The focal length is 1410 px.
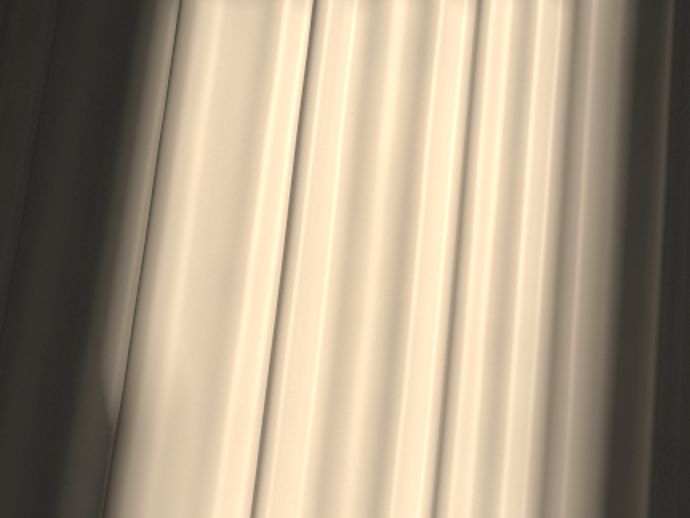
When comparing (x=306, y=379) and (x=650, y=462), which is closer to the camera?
(x=650, y=462)

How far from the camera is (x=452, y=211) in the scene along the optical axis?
5.27 m

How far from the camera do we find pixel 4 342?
552cm

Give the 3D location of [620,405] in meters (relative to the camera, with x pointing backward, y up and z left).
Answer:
(-4.82, -0.51, -0.96)

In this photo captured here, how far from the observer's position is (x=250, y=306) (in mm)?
5321

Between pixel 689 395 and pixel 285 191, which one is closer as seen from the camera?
pixel 689 395

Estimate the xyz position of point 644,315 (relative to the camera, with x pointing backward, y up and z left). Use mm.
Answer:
(-4880, -200, -1052)

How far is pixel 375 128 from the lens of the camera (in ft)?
17.7

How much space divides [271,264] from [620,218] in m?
1.33

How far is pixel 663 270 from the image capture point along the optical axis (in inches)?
189

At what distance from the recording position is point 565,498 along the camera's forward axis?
15.5 ft

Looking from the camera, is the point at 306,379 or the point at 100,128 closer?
the point at 306,379

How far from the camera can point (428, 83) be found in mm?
5368

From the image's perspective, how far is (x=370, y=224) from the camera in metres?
5.28

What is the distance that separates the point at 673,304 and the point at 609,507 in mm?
736

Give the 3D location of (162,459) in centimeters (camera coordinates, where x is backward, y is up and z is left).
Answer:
(-523, -75, 67)

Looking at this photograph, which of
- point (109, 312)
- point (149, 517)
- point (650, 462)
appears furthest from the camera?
point (109, 312)

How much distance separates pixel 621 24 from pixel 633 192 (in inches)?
26.7

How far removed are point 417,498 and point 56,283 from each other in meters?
1.69

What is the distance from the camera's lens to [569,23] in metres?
5.36

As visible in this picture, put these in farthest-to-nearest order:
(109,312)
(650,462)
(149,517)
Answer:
(109,312)
(149,517)
(650,462)

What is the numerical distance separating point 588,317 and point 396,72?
1254 millimetres

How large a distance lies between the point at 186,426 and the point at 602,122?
6.25 feet
